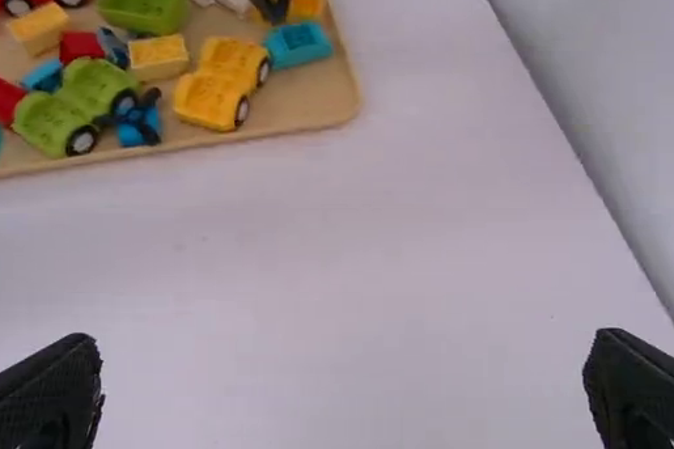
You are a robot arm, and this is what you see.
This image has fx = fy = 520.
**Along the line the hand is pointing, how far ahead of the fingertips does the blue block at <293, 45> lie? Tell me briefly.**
About 41.7 cm.

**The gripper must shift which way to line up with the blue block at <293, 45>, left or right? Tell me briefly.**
Going by the photo, left.

